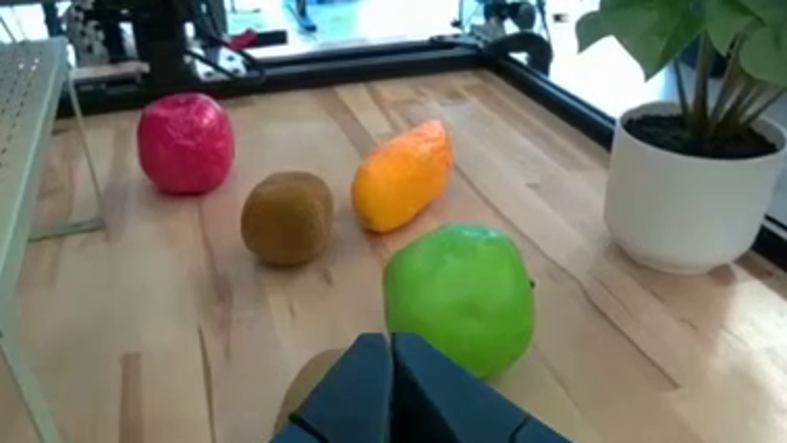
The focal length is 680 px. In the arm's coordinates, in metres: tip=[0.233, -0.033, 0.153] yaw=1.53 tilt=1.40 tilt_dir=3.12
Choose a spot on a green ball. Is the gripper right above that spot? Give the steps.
Green ball: pixel (457, 288)
Going straight down, the gripper lands: below the image
Error right in the image: about 0.036 m
Error up in the image: about 0.174 m
Image right, in the arm's axes = (cos(yaw), sin(yaw)) = (cos(1.53), sin(1.53)) = (0.041, 0.999)
Image up, in the arm's axes = (-sin(yaw), cos(yaw)) = (-0.999, 0.041)
Move = error right * image right + error up * image up = 0.036 * (0.041, 0.999) + 0.174 * (-0.999, 0.041) = (-0.172, 0.043) m
New position = tip + move = (0.233, -0.033) + (-0.172, 0.043) = (0.061, 0.010) m
Length of the move = sqrt((-0.172)^2 + 0.043^2) = 0.177 m
Lined up (within 0.02 m)? 0.177 >= 0.02, so no
